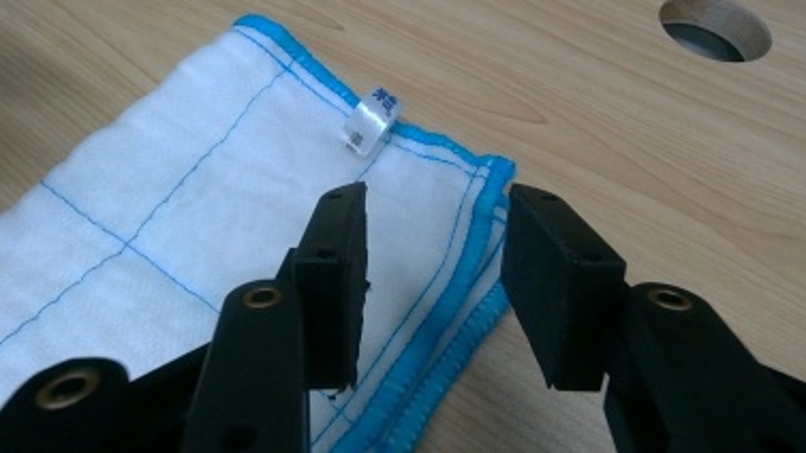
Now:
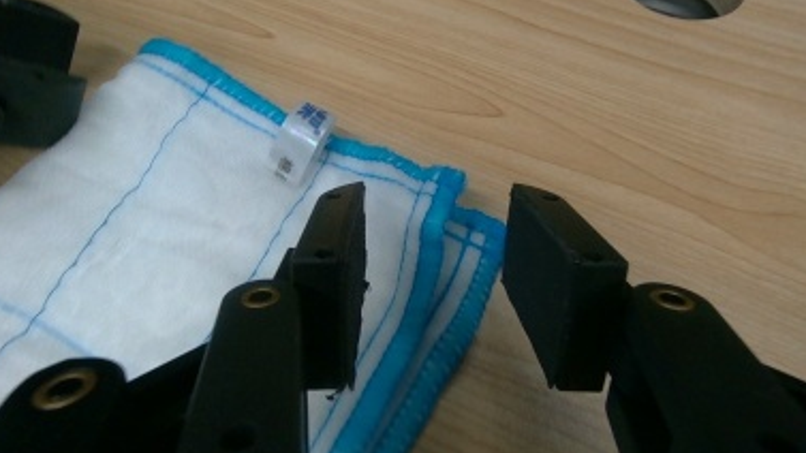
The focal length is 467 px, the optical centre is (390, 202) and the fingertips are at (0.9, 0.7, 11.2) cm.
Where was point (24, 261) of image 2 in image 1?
[125, 192]
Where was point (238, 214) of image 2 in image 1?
[312, 175]
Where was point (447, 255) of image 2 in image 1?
[490, 235]
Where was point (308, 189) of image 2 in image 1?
[373, 162]
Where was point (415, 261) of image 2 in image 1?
[466, 232]
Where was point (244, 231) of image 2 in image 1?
[317, 190]
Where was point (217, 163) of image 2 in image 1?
[295, 129]
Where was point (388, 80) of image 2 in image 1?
[445, 80]
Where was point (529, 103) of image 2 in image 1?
[570, 115]
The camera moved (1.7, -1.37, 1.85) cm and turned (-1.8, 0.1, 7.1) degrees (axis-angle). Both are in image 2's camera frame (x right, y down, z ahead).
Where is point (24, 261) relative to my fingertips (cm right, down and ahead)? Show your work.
In image 1: (125, 192)
Lens distortion: small
Without the rotation = (125, 192) rotated by (1.8, -0.1, -7.1) degrees = (124, 210)
Parallax in x = 124 - 24 = 100 px
Pixels from centre = 124 - 390 = -266 px
Depth = (focal length * move right - pixels from centre * move ahead) / parallax = (467 * 1.7 - (-266) * 1.85) / 100 = (793.9 - (-492.1)) / 100 = 1286 / 100 = 12.9 cm
Right of the camera = (x - centre x) * depth / focal length = (24 - 390) * 12.9 / 467 = -10.1 cm
Down from the camera = (y - centre y) * depth / focal length = (261 - 202) * 12.9 / 467 = 1.6 cm
Offset = (right, down, depth) - fingertips = (-10.1, 1.6, 12.9) - (0.9, 0.7, 11.2) = (-11.0, 0.9, 1.7) cm
If I closed now, would that point be between the fingertips? no
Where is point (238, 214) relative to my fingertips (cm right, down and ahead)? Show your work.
In image 1: (312, 175)
Lens distortion: small
Without the rotation = (312, 175) rotated by (1.8, -0.1, -7.1) degrees = (307, 170)
Parallax in x = 307 - 238 = 69 px
Pixels from centre = 307 - 390 = -83 px
Depth = (focal length * move right - pixels from centre * move ahead) / parallax = (467 * 1.7 - (-83) * 1.85) / 69 = (793.9 - (-153.55)) / 69 = 947.45 / 69 = 13.7 cm
Right of the camera = (x - centre x) * depth / focal length = (238 - 390) * 13.7 / 467 = -4.5 cm
Down from the camera = (y - centre y) * depth / focal length = (214 - 202) * 13.7 / 467 = 0.4 cm
Offset = (right, down, depth) - fingertips = (-4.5, 0.4, 13.7) - (0.9, 0.7, 11.2) = (-5.4, -0.3, 2.5) cm
If I closed now, would that point be between the fingertips? no
